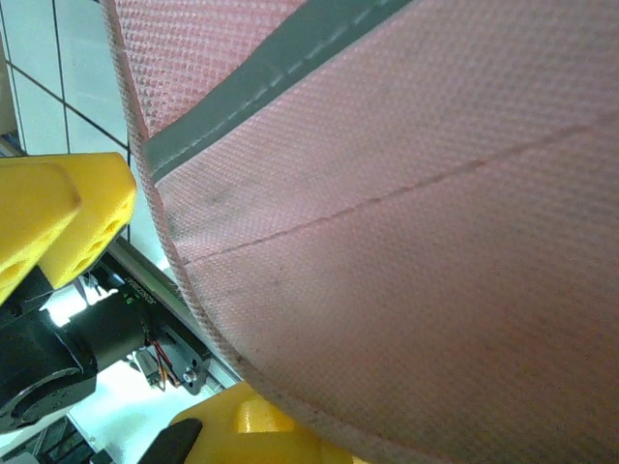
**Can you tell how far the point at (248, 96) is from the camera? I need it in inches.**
3.0in

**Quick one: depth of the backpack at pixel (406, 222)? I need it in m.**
0.064m

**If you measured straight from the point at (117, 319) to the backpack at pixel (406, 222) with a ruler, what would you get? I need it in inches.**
14.3in

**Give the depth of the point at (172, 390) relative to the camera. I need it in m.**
0.424m

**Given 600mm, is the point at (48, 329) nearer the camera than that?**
yes

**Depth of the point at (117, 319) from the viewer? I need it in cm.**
35.8cm

